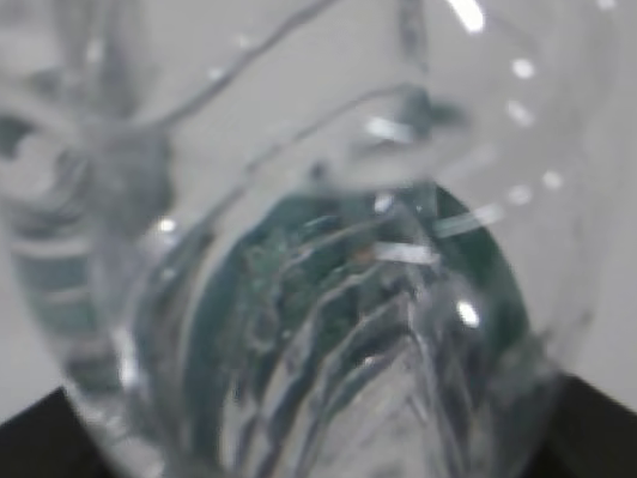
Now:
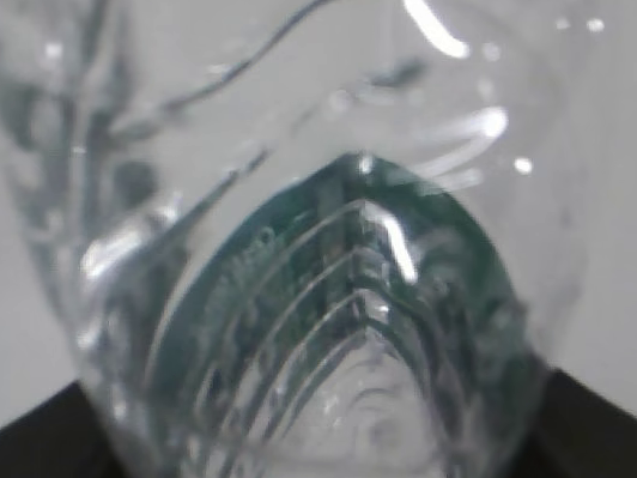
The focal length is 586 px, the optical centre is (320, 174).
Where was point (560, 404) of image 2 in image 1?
on the gripper
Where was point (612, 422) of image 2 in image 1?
on the gripper
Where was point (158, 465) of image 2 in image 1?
on the gripper
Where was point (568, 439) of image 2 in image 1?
on the gripper
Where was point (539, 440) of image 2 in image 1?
on the gripper
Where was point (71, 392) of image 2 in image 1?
on the gripper
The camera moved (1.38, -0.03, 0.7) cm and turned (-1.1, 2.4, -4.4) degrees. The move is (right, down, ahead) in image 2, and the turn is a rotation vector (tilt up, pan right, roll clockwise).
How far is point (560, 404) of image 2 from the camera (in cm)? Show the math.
In image 1: it moves with the camera, so can't triangulate
Depth ~ 7.4 cm
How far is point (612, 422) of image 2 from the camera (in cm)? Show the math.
In image 1: it moves with the camera, so can't triangulate
Depth ~ 7.0 cm
